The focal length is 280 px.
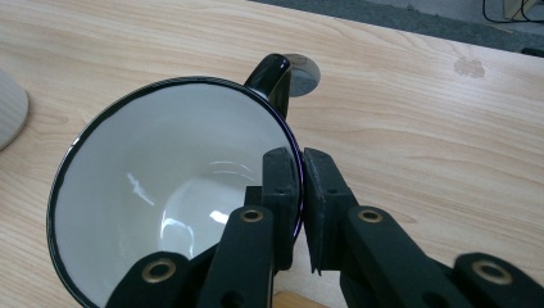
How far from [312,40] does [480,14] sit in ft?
4.247

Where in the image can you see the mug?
[167,167]

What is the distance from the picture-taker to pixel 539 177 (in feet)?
0.634

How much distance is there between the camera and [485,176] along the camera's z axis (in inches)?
7.65

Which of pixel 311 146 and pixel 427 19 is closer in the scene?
pixel 311 146

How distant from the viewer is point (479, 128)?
21.2 centimetres

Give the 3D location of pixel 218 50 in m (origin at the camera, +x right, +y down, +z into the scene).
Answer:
(-0.048, -0.095, 0.257)

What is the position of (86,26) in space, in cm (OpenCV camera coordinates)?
(-18.5, -12.8, 27.8)

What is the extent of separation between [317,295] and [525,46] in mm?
1389

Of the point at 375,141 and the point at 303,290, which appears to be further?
the point at 375,141

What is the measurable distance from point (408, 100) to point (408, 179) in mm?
70

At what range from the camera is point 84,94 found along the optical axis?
0.778ft

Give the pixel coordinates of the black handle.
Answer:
(270,71)

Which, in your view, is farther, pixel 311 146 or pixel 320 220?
pixel 311 146

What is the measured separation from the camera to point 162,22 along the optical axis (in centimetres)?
27.7

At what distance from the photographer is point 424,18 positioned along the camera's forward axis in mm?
1140

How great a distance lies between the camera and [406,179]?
19.5 centimetres

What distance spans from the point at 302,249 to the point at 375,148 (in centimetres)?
9.2

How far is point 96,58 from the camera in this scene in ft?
0.841
